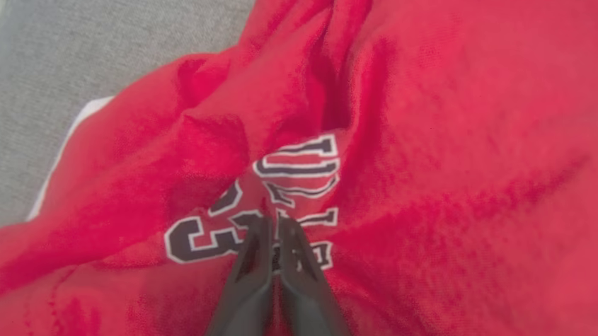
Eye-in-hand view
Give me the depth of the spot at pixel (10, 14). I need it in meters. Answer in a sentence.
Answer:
From the viewpoint of this photo, the spot at pixel (10, 14) is 0.137 m away.
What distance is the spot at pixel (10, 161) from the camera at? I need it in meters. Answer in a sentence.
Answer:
In camera coordinates, the spot at pixel (10, 161) has a depth of 0.119 m.
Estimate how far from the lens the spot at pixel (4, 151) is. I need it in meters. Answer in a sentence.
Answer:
From the viewpoint of this photo, the spot at pixel (4, 151) is 0.120 m away.
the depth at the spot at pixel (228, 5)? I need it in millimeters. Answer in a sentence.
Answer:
The spot at pixel (228, 5) sits 137 mm from the camera.
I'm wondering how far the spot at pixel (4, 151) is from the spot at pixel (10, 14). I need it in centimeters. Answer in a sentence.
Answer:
Measured in 3D, the distance from the spot at pixel (10, 14) to the spot at pixel (4, 151) is 6.1 cm.
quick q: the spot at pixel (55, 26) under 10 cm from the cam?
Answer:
no
